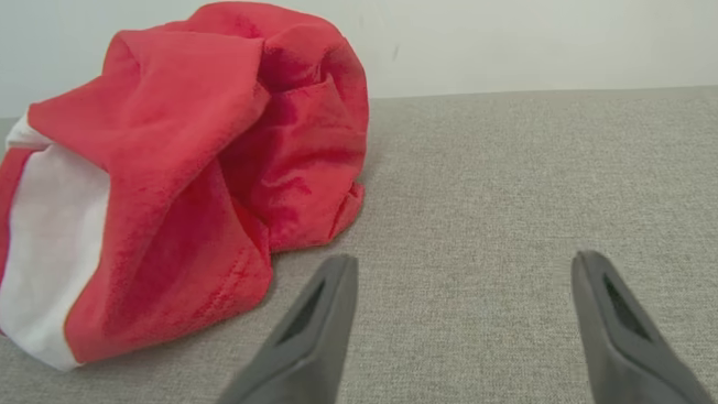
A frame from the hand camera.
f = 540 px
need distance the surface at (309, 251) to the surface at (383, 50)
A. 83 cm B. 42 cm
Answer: B.
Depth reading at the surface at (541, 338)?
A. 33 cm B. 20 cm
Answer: B.
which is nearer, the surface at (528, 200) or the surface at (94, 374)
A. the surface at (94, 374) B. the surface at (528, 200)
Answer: A.
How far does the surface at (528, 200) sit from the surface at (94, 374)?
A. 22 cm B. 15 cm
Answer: A.
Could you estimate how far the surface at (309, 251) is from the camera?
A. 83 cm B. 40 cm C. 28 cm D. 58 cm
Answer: C.
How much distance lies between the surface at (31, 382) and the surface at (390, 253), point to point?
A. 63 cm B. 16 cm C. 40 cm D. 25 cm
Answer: B.
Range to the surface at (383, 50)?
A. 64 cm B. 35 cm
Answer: A.
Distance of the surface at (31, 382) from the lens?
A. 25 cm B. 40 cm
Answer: A.
